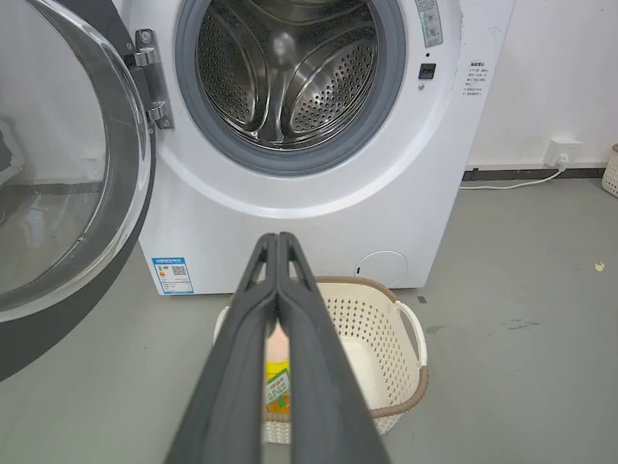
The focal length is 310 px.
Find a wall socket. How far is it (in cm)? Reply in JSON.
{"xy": [564, 145], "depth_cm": 104.6}
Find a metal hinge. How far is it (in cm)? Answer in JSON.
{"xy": [147, 60], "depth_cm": 43.2}
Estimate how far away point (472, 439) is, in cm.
48.4
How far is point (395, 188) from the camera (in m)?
0.56
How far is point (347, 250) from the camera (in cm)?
63.8
